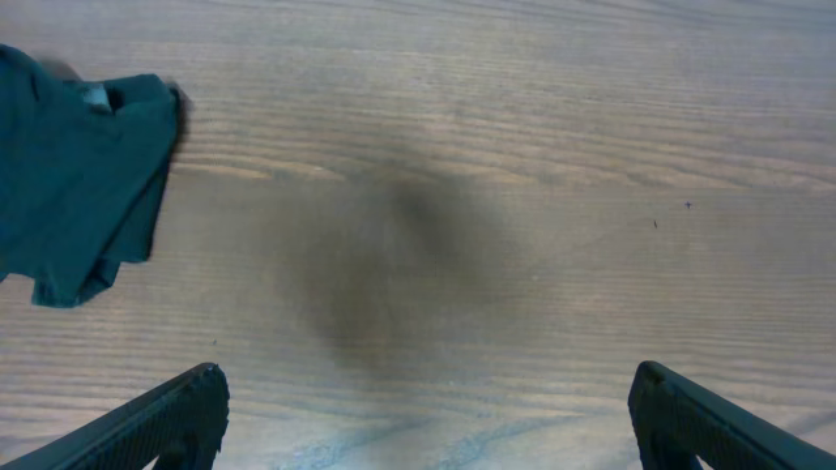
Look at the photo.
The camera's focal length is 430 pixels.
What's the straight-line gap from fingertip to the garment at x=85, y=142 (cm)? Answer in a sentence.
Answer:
The Euclidean distance from the gripper fingertips to the garment at x=85, y=142 is 35.1 cm.
